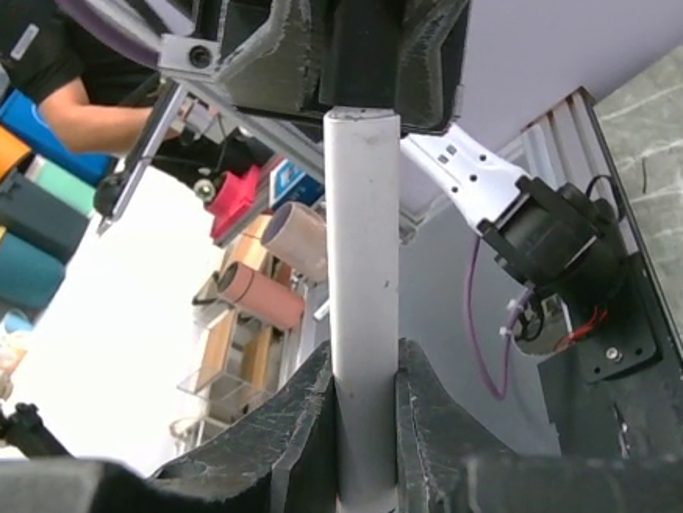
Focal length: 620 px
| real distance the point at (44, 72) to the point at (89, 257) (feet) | 5.1 |
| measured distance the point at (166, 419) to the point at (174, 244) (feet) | 2.7 |
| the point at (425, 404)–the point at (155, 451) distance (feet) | 8.7 |
